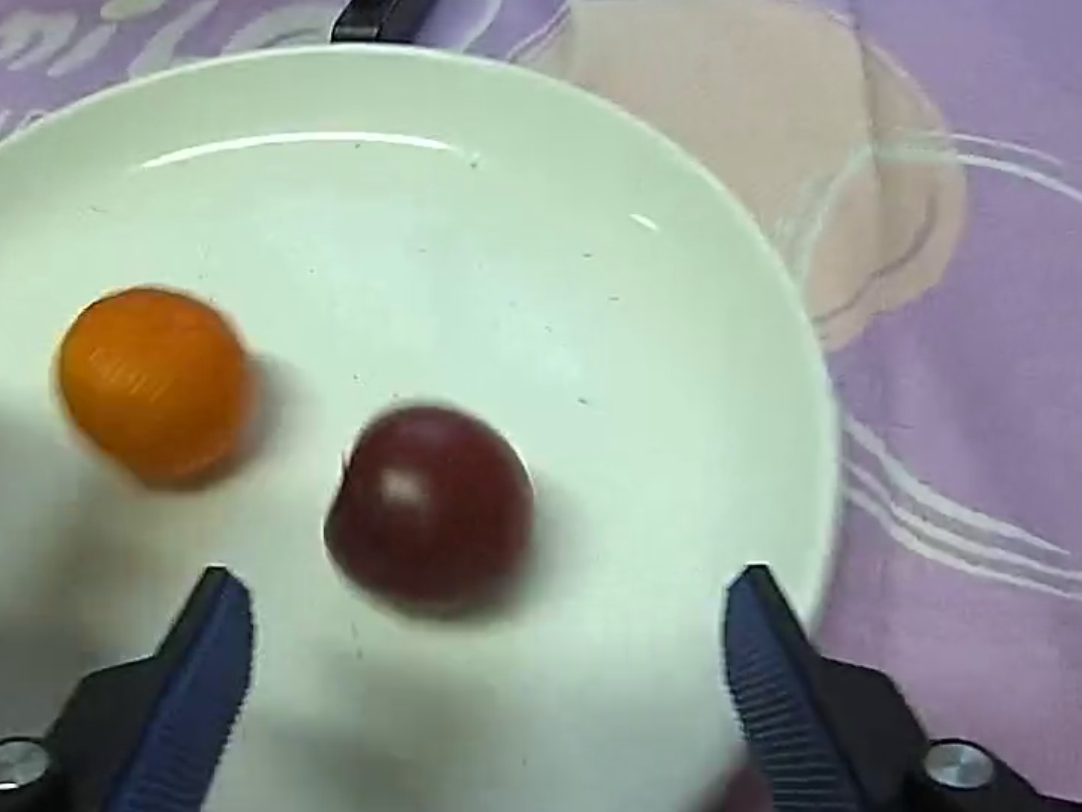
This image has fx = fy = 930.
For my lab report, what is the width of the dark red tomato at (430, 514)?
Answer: 0.035 m
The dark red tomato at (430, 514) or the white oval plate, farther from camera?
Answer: the white oval plate
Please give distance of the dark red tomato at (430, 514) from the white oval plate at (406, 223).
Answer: 0.111 m
